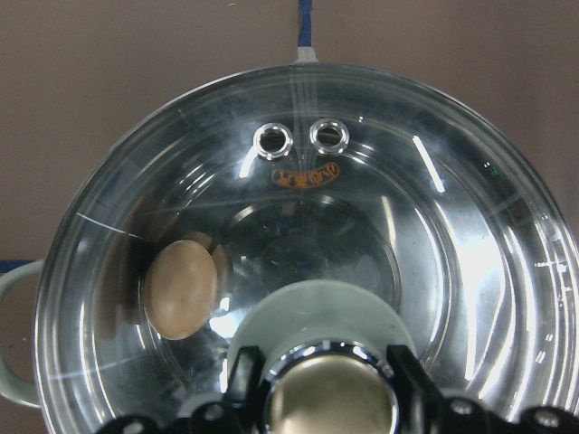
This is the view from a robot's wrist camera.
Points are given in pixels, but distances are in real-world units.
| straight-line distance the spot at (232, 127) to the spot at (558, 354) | 188 millimetres |
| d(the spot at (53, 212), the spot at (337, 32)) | 248 millimetres |
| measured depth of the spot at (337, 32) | 308 millimetres |
